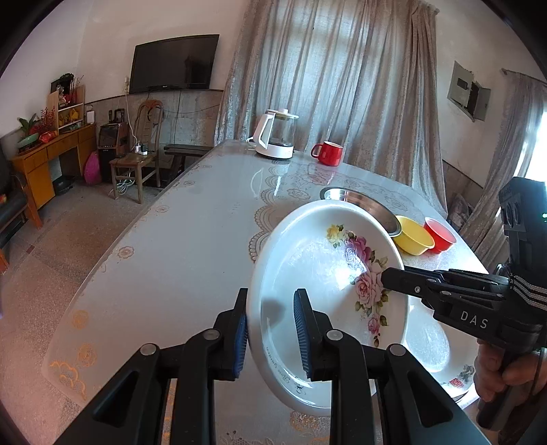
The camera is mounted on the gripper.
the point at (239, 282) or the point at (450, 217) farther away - The point at (450, 217).
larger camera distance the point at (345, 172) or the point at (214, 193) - The point at (345, 172).
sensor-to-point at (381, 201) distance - 23.3 inches.
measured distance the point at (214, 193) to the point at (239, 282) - 9.2 inches.
